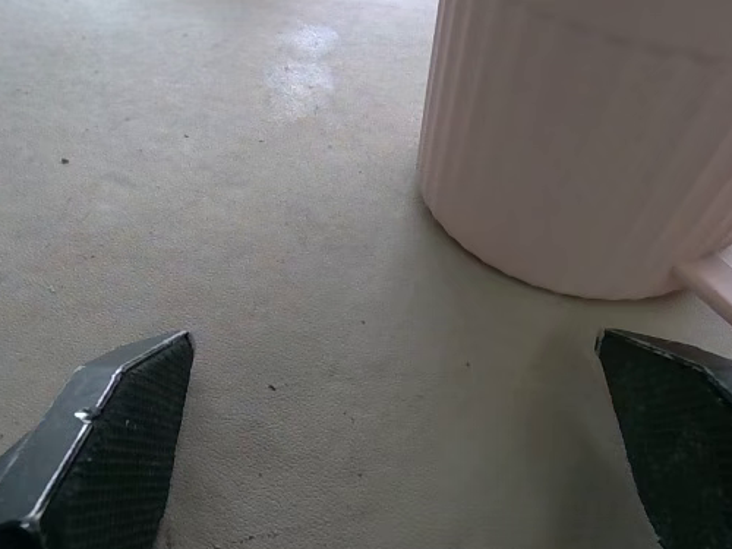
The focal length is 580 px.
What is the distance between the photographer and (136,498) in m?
0.071

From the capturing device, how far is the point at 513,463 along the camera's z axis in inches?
3.77

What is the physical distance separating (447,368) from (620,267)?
0.038 meters

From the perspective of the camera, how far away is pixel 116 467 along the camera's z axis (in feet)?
0.221

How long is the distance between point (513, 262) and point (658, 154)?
3.6 centimetres

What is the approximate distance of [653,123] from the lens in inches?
3.49

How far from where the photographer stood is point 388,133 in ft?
0.524

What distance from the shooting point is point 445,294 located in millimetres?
121

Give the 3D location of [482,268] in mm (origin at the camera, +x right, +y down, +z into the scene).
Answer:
(25, -1, 126)

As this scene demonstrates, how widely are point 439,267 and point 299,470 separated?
2.13 inches

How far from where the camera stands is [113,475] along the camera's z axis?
0.066 metres

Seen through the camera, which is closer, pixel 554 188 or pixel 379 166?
pixel 554 188

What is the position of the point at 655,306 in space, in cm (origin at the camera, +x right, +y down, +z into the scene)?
(6.0, 0.7, 12.2)

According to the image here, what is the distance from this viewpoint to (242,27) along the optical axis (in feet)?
0.654

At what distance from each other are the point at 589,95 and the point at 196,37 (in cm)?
14.8

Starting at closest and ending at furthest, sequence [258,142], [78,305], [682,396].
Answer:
[682,396]
[78,305]
[258,142]

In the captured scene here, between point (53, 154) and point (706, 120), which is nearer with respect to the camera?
point (706, 120)

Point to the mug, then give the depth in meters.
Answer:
(608, 114), 0.090 meters
